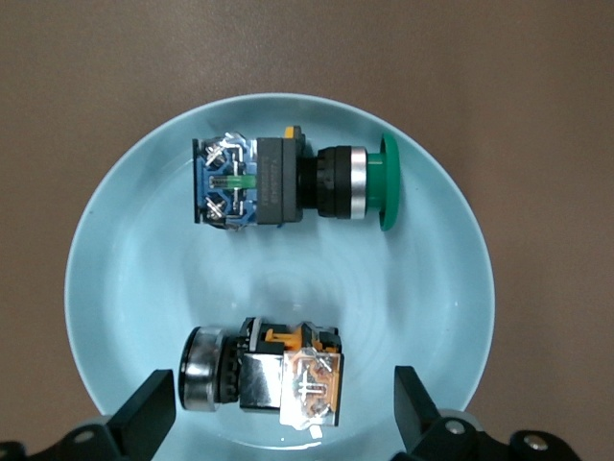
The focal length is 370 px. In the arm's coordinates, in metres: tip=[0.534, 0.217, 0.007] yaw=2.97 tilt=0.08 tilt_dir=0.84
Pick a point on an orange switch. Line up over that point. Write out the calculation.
Orange switch: at (265, 370)
Where the gripper would land: (286, 375)
Error right in the picture ≈ -0.007 m
Error up in the picture ≈ 0.009 m
Picture right, in the arm's axes = (cos(yaw), sin(yaw)) = (cos(2.97), sin(2.97)) = (-0.985, 0.171)
Picture up, in the arm's axes = (-sin(yaw), cos(yaw)) = (-0.171, -0.985)
Move = error right * picture right + error up * picture up = -0.007 * (-0.985, 0.171) + 0.009 * (-0.171, -0.985) = (0.005, -0.010) m
New position = tip + move = (0.534, 0.217) + (0.005, -0.010) = (0.539, 0.207) m
Length of the move = sqrt(0.005^2 + (-0.010)^2) = 0.011 m
Lined up before the move (within 0.02 m)? 0.011 < 0.02, so yes
